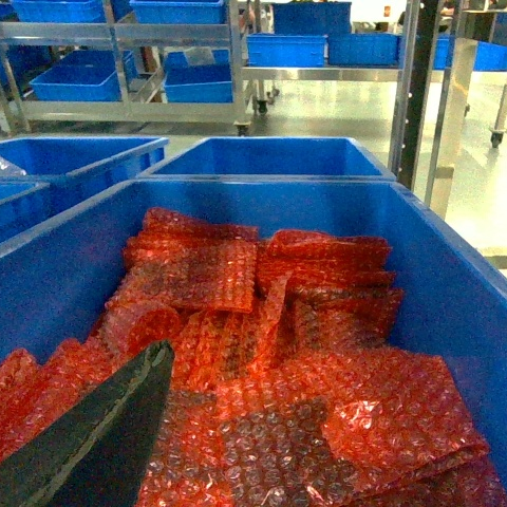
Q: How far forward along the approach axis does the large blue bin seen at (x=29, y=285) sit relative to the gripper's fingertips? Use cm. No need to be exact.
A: Approx. 18 cm.
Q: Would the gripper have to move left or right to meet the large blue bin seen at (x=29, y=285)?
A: left
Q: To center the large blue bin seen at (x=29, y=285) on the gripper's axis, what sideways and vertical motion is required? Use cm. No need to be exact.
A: 22 cm left, 10 cm down.
